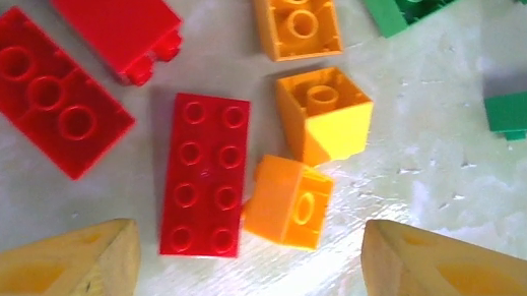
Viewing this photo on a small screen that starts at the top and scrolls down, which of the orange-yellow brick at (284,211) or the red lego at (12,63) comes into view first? the red lego
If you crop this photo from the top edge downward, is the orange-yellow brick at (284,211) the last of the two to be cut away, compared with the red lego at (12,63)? yes
